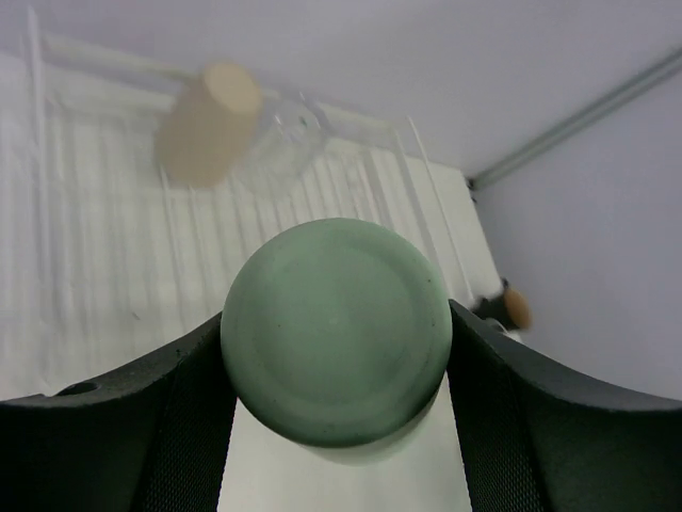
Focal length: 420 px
What is the distance between the camera and the surface at <249, 433>? Report lengths in inches. Number only. 15.8
What distance is the surface at <366, 477> from the camera at? Report lengths in inches. Number only. 17.9
Is the surface at <168, 362> nearer to the camera than the surface at <157, 56>, or the other way round? surface at <168, 362>
Tell me the distance from the camera to the surface at <326, 384>. Report lengths in inches. Number only. 3.9
Distance from the surface at <153, 246> to the surface at <366, 477>? Report lengths in inches. Number only. 13.1
How far away does the surface at <530, 291> sit from the point where this was shot? Report lengths in inches. Number only. 32.6
How far would I have to move to get from the surface at <157, 56> to the surface at <326, 384> in a straight line? Report lengths in inches. Number only. 17.8
Let me know the depth of the surface at <153, 246>. Report lengths in inches. Number only. 16.4
